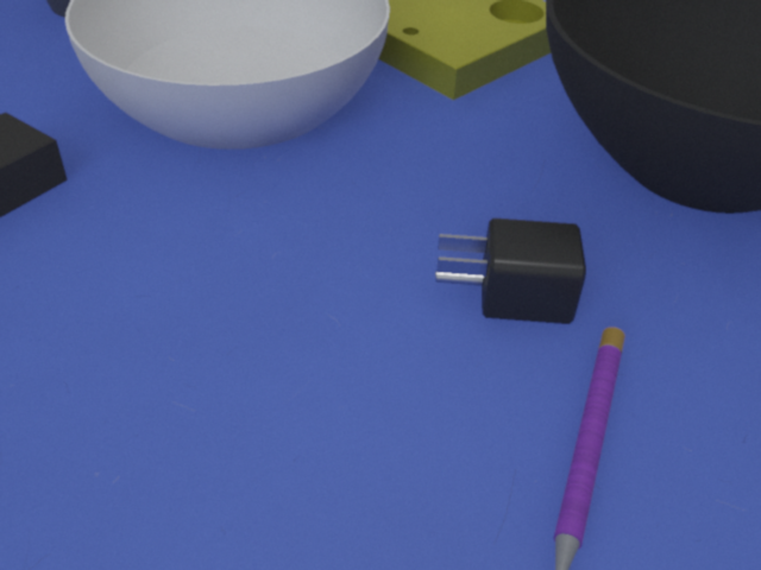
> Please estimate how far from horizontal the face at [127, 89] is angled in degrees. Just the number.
80
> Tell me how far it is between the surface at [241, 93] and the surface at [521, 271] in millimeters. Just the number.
135
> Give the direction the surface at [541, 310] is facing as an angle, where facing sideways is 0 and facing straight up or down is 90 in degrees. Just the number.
0
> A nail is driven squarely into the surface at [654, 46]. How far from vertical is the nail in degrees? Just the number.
51
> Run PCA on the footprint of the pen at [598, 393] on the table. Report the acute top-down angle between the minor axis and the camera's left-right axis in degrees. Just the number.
19
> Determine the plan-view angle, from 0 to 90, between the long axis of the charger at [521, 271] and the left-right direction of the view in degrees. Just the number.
5
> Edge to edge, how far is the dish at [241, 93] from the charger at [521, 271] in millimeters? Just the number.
90
